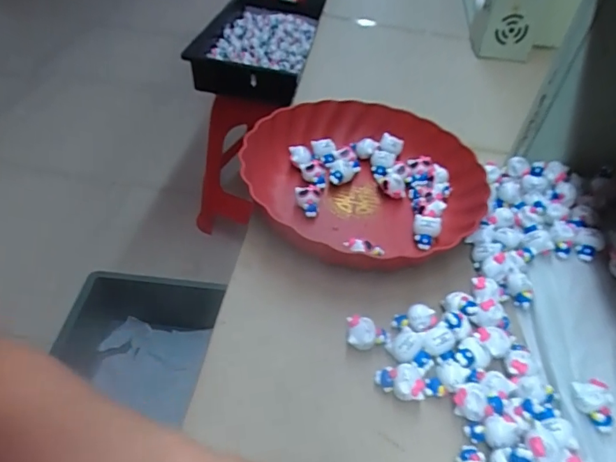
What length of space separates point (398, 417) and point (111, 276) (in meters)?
0.929

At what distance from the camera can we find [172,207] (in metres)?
1.556

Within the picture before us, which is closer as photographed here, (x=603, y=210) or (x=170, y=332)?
(x=603, y=210)

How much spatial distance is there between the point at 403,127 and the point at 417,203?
111 millimetres

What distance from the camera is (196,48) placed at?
1097mm

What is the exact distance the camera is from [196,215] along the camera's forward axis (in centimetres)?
152.8

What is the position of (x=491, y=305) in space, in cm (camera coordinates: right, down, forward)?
(15.3, 6.2, 40.3)

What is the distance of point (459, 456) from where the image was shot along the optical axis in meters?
0.322

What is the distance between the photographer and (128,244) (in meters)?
1.722

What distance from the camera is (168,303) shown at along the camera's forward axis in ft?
3.736

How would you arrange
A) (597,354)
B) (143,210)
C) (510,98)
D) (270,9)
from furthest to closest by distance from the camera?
(143,210) > (270,9) > (510,98) > (597,354)

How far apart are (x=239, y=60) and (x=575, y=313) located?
0.901m

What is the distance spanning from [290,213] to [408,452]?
250 mm

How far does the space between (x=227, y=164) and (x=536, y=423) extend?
1.168 metres

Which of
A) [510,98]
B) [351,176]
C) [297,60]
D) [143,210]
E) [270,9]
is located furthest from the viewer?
[143,210]

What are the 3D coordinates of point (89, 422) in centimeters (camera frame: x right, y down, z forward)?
(-12.4, 10.9, 27.5)

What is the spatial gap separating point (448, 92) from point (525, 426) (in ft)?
2.440

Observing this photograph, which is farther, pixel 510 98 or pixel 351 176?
pixel 510 98

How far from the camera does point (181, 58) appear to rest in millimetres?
1039

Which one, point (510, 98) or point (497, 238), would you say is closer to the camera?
point (497, 238)

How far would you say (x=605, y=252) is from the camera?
45.5 centimetres

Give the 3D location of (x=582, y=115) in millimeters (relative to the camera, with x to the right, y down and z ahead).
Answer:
(279, -117, 491)

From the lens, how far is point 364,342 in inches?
14.75
